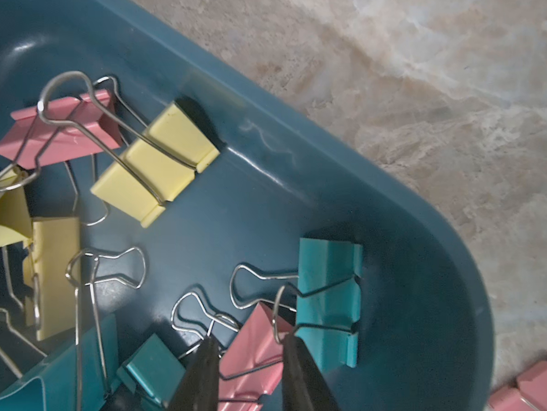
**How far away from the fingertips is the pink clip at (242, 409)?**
About 6.8 cm straight-line.

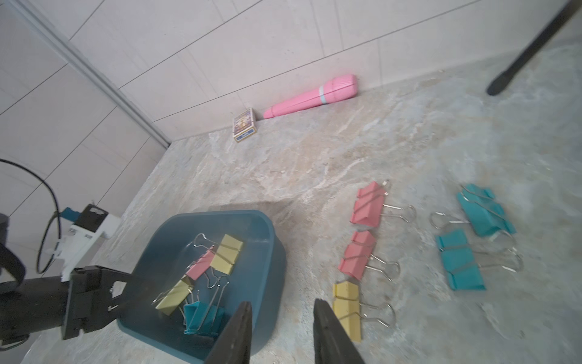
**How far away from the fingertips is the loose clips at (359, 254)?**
About 16.1 cm straight-line.

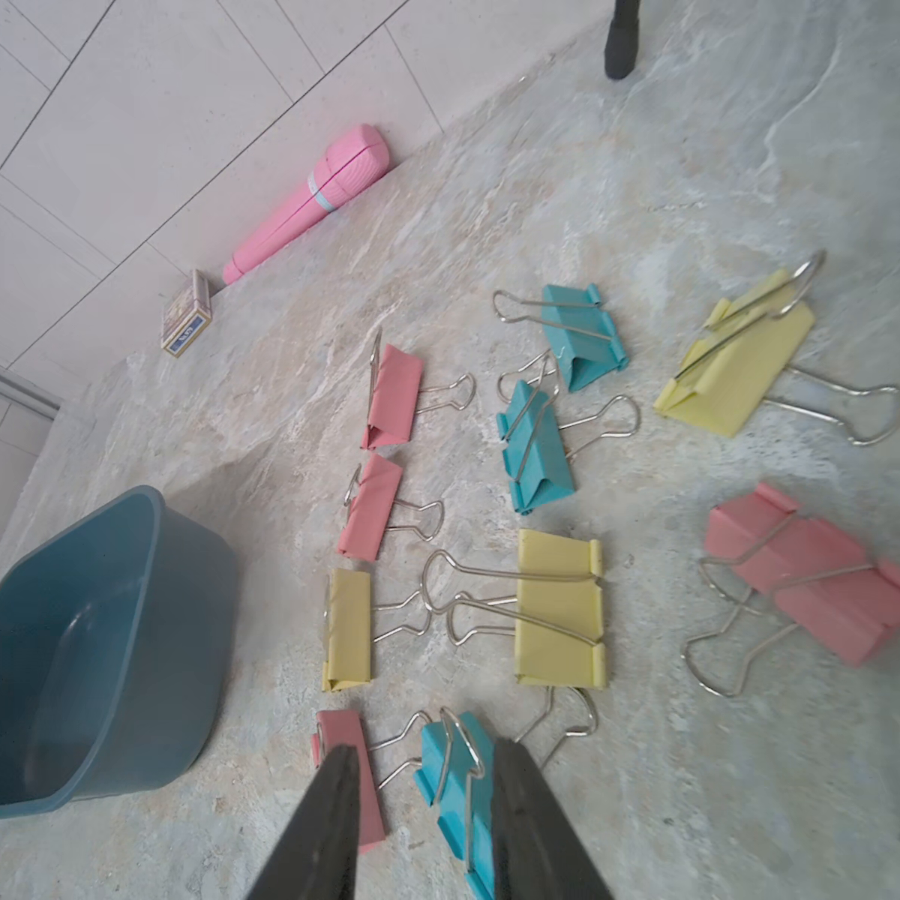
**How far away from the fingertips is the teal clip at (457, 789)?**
About 9.7 cm straight-line.

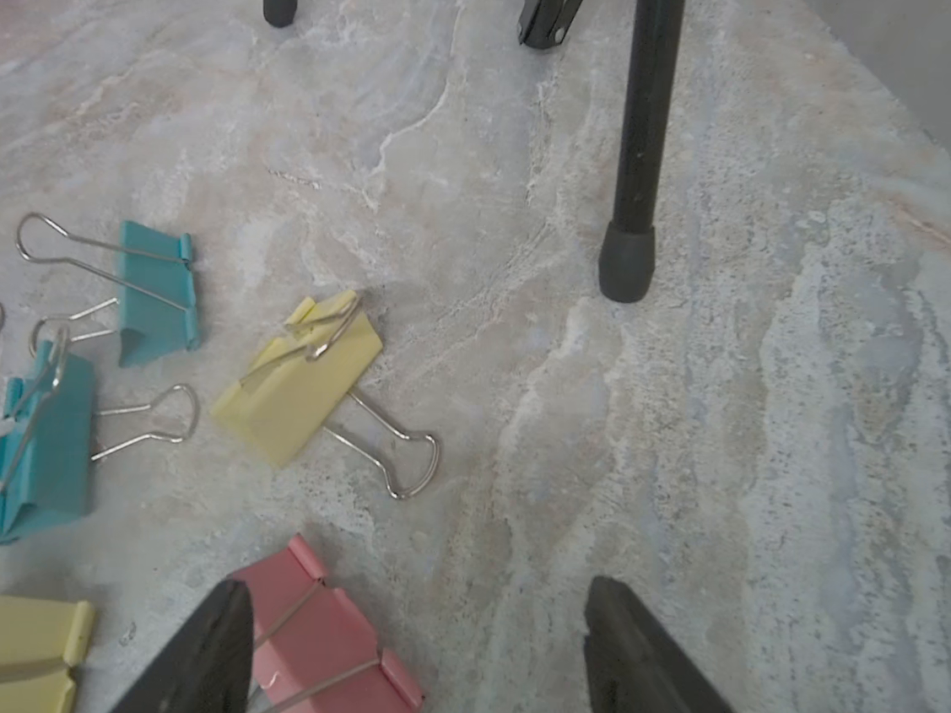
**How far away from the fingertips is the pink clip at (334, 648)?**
About 5.9 cm straight-line.

